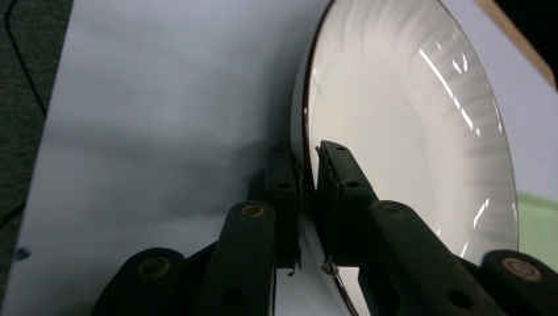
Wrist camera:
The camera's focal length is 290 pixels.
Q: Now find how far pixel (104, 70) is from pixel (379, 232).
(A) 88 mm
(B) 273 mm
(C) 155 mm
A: (A) 88 mm
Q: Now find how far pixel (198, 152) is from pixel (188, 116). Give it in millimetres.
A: 12 mm
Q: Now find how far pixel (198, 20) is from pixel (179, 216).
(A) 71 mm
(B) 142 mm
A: (A) 71 mm
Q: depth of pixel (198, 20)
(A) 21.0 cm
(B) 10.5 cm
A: (B) 10.5 cm
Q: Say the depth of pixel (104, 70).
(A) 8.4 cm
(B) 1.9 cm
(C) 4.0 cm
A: (A) 8.4 cm
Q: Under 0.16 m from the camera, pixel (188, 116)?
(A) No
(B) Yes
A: (B) Yes
